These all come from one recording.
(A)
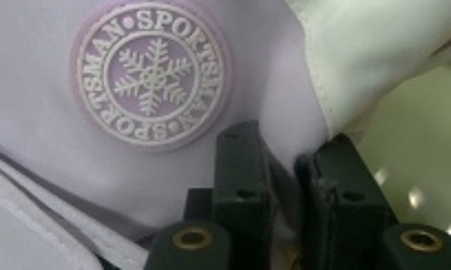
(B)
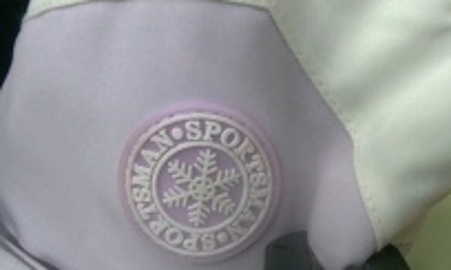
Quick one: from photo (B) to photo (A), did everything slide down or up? up
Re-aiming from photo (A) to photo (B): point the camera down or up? up
